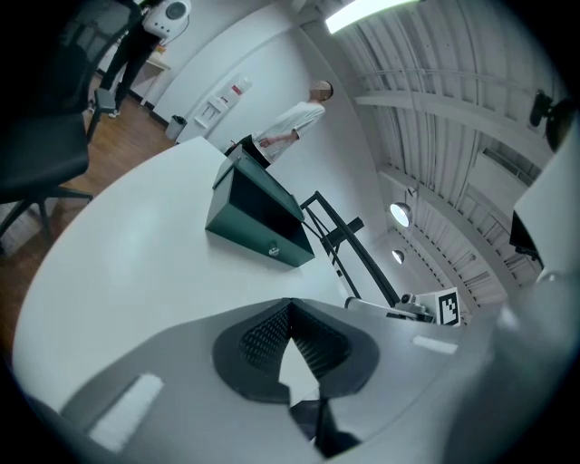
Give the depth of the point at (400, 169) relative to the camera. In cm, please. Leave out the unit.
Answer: 240.2
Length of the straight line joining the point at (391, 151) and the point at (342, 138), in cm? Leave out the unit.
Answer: 118.3
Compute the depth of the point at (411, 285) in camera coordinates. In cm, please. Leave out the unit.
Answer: 315.0
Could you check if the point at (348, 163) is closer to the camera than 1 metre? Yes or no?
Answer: no
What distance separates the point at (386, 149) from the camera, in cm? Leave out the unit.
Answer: 240.8
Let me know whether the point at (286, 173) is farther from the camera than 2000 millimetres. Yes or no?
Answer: yes
